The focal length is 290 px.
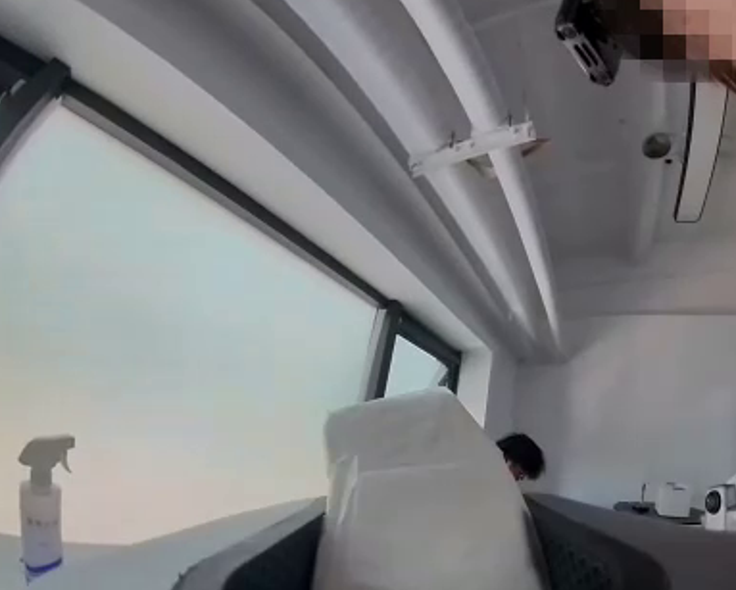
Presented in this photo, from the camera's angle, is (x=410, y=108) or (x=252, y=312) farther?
(x=252, y=312)

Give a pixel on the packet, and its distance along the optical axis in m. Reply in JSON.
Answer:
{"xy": [425, 537], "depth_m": 0.071}

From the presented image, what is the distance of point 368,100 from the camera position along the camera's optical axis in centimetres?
85.6

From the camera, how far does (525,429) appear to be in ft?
7.483

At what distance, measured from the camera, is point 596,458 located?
1.740 m

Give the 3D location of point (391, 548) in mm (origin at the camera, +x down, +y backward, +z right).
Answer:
(80, -71, 4)

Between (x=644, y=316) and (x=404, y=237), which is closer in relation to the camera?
(x=404, y=237)

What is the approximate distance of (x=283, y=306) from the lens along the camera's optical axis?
46.21 inches

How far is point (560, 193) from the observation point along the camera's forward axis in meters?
2.238

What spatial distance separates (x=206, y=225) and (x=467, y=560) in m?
1.135

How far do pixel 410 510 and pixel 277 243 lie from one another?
1.199 m

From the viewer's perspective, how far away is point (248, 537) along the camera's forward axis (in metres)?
0.068

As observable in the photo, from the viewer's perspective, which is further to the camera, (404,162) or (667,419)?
(667,419)

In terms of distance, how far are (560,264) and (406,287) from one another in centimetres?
246.1

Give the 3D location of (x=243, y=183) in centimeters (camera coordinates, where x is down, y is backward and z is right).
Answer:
(-38.6, -98.2, -42.8)

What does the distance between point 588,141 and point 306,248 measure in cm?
218.3

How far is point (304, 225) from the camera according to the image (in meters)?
1.144

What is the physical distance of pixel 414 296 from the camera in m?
1.460
